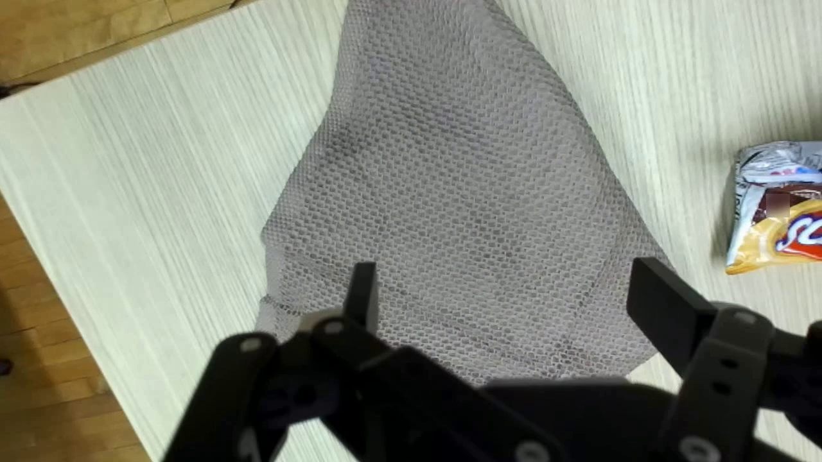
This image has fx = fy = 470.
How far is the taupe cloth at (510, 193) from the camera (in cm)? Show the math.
Real size ≈ 23.6 cm
Edge pixels: (292, 174), (632, 205)
Apparent size = √((632 − 292)² + (205 − 174)²) = 341 px
Distance = focal length × real size / apparent size = 470 × 23.6 / 341 = 32.5 cm
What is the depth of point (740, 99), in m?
0.30
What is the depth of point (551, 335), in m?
0.35
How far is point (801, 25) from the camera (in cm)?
28.1
